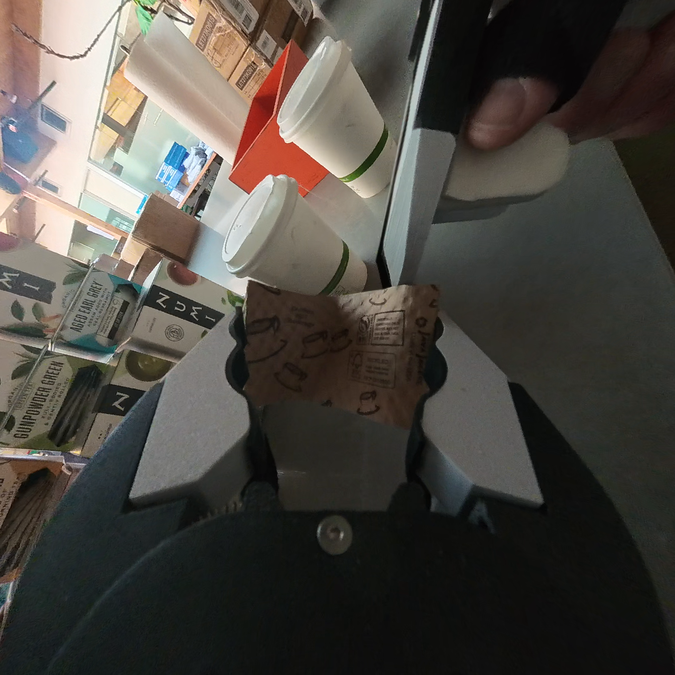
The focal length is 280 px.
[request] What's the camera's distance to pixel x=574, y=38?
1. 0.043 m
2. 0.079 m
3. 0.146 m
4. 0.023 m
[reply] 2.
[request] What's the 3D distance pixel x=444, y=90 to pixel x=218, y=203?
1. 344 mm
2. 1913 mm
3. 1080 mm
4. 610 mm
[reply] 3.
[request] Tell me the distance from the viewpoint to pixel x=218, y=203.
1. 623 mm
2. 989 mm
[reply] 2.
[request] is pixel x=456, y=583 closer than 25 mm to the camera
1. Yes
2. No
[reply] 2.
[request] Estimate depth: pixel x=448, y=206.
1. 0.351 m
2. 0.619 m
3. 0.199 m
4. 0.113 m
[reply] 4.
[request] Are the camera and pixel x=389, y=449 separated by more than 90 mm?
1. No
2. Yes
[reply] 2.
